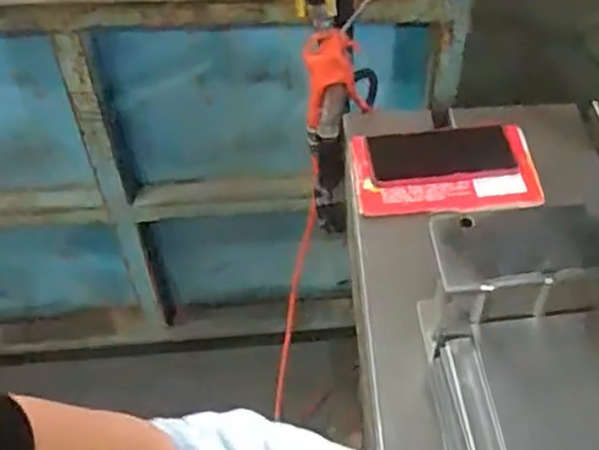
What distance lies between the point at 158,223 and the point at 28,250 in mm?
268

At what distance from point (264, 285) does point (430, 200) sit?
2.982ft

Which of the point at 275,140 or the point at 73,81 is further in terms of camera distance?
the point at 275,140

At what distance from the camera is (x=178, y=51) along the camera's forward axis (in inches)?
44.21

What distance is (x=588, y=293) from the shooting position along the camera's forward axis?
569mm

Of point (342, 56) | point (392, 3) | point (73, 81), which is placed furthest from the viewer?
point (73, 81)

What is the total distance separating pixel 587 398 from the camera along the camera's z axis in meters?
0.543

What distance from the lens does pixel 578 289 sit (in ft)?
1.851

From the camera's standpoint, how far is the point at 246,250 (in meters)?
1.518

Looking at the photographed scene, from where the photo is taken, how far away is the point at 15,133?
1.264 metres

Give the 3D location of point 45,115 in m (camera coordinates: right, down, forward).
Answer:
(-0.422, -0.186, 1.231)

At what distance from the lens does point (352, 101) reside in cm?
92.8

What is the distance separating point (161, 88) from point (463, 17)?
19.80 inches

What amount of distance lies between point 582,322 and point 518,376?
0.070 m

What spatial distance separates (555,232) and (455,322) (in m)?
0.112

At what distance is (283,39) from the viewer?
1.079m

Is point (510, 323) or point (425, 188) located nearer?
point (510, 323)

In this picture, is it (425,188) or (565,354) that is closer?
(565,354)

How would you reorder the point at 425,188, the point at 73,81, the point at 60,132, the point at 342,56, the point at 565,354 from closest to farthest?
1. the point at 565,354
2. the point at 425,188
3. the point at 342,56
4. the point at 73,81
5. the point at 60,132

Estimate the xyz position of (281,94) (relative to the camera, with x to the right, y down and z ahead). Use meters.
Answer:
(-0.029, -0.217, 1.186)

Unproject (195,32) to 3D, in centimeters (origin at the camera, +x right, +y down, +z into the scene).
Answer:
(-15.6, -29.1, 108.1)

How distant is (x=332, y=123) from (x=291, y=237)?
0.647 metres

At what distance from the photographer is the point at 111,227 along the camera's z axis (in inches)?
54.69
